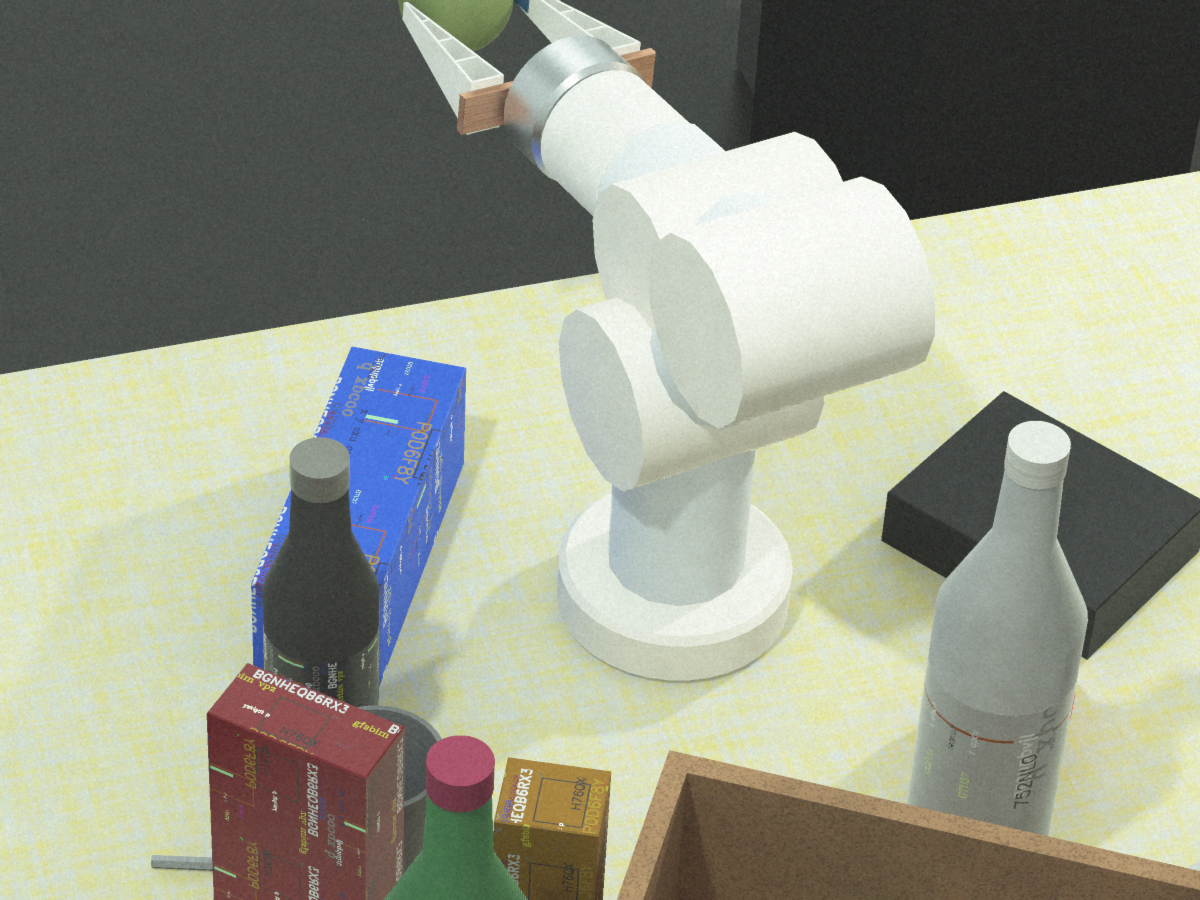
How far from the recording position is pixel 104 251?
11.560 ft

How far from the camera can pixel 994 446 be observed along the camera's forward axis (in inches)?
88.22

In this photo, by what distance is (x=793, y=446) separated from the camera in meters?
2.293

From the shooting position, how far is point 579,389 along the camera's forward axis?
2080 mm

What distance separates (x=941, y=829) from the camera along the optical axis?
1.851 m

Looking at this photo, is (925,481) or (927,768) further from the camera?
(925,481)

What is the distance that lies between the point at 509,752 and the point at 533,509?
0.191 m

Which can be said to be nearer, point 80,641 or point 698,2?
point 80,641

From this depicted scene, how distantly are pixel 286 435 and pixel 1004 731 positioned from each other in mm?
535

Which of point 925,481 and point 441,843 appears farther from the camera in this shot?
point 925,481

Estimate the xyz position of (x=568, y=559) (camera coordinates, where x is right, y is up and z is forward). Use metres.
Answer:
(-0.018, -0.061, 2.166)

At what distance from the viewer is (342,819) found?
1.886 m

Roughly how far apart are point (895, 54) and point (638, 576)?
3.301 ft

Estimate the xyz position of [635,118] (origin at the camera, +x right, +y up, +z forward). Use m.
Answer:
(0.019, 0.177, 2.076)

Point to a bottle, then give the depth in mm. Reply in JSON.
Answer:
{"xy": [1005, 654], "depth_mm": 1909}

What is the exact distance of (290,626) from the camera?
77.81 inches

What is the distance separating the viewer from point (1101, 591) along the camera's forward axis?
7.079ft

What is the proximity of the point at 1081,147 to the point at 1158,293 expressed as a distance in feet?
2.320
